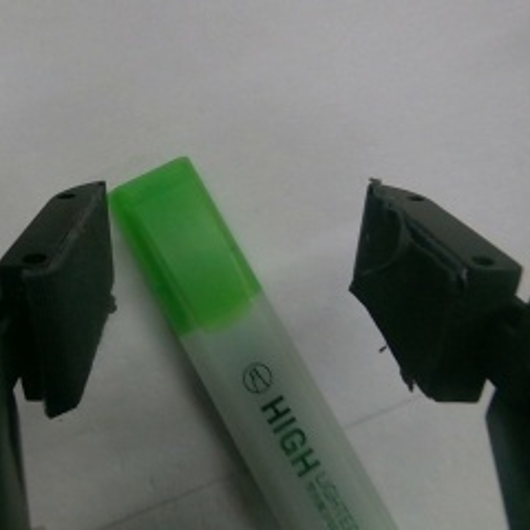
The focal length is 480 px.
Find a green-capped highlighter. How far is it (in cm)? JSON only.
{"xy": [308, 471], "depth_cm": 11.1}
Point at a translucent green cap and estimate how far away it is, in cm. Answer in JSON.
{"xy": [191, 259], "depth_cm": 11.3}
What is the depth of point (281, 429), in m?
0.112
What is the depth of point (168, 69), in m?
0.134
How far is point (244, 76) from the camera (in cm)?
13.7
